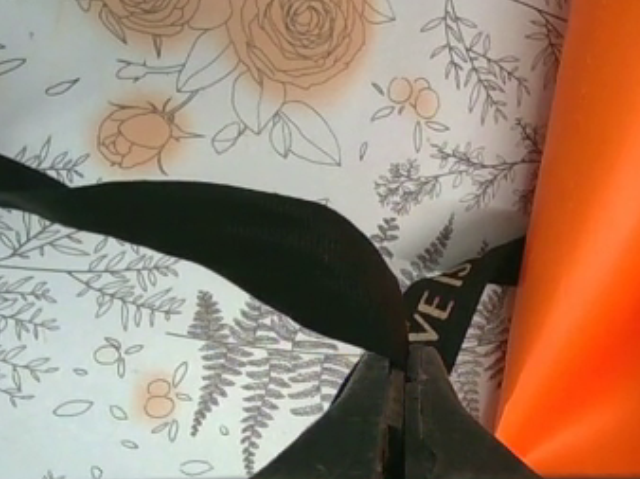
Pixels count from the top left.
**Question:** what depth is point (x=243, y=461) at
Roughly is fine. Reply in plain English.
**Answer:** About 25cm from the camera.

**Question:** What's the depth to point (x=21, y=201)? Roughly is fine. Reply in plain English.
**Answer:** 19cm from the camera.

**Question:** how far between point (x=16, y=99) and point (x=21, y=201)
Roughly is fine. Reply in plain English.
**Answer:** Close to 3cm.

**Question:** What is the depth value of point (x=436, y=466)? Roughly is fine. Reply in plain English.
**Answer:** Looks like 8cm.

